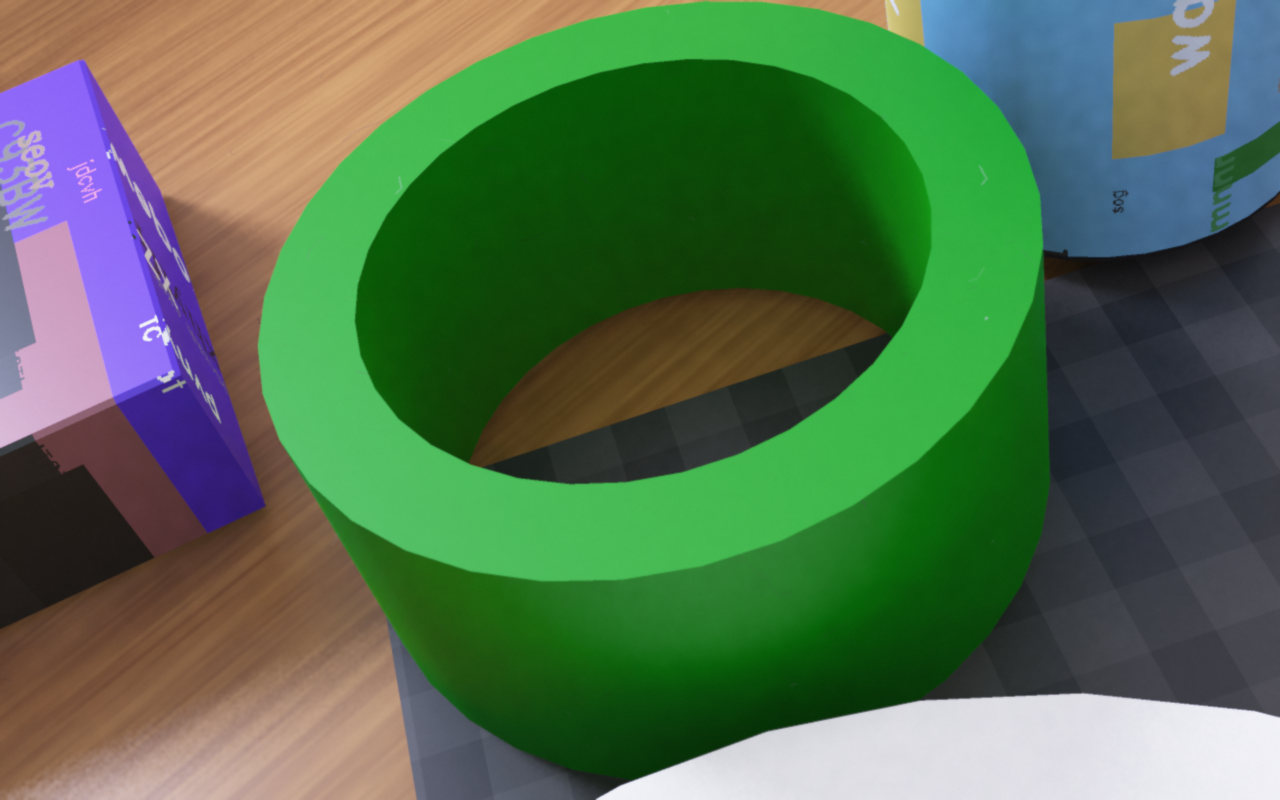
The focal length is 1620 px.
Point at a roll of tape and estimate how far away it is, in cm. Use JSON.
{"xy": [609, 224], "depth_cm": 25.6}
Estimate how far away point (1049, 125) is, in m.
0.232
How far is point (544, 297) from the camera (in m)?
0.260
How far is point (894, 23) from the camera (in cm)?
24.7
